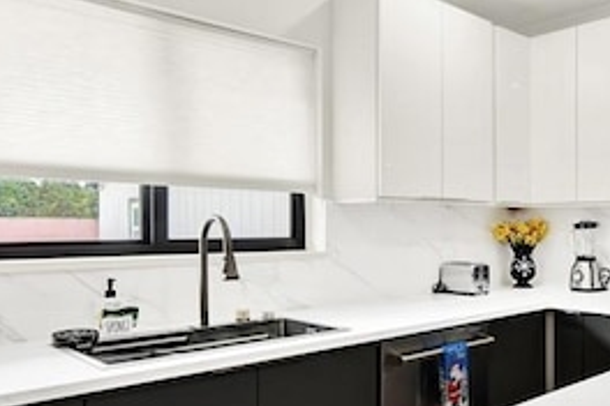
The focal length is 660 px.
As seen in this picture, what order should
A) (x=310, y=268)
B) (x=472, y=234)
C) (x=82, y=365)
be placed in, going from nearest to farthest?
(x=82, y=365), (x=310, y=268), (x=472, y=234)

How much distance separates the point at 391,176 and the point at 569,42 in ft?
4.28

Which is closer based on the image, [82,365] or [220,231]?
[82,365]

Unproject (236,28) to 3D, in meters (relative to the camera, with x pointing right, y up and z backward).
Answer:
(-0.24, 0.70, -2.78)

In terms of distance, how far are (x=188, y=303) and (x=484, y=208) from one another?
189 cm

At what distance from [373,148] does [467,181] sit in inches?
23.8

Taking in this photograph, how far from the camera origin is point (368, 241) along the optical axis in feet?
10.4

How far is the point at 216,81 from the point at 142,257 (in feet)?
2.43

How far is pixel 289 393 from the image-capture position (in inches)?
83.3

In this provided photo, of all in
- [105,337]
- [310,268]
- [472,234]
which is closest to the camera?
[105,337]

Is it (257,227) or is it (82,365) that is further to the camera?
(257,227)

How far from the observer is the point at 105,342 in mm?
2282

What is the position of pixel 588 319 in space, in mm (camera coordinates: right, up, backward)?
(1311, -539, -2831)

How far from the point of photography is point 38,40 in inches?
93.2

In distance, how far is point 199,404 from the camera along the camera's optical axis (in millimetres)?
1937

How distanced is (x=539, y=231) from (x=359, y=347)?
175 centimetres

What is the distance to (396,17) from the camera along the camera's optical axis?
2.87 meters

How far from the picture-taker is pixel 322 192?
300cm

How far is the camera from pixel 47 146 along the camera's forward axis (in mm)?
2370

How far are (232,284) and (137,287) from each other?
0.37 metres

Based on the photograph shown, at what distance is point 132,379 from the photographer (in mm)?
1821

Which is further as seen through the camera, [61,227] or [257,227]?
[257,227]

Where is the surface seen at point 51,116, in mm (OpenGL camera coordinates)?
(-796, 279, -2382)
